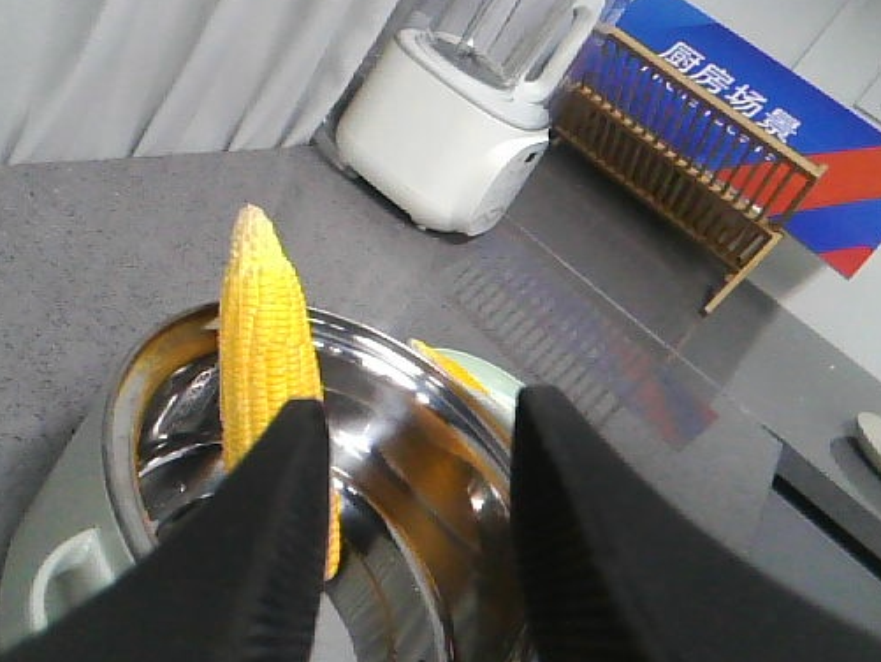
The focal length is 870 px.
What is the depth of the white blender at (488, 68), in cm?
102.6
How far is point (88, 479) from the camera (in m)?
0.326
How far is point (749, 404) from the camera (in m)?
1.115
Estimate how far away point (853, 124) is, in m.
1.454
